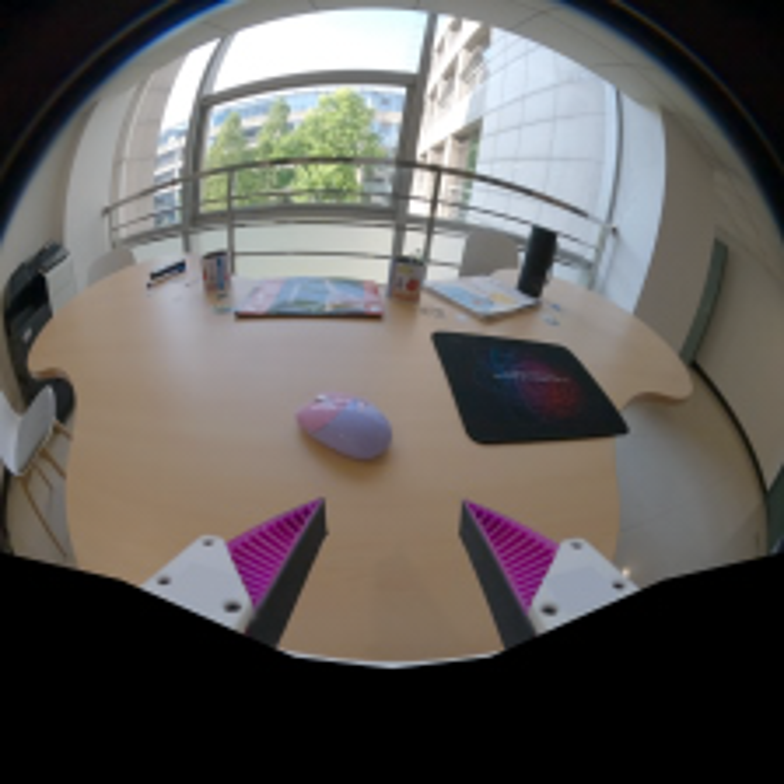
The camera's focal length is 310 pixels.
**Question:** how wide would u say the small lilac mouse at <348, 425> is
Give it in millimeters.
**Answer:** 55 millimeters.

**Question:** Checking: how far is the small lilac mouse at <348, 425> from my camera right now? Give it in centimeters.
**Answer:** 28.6 centimeters.

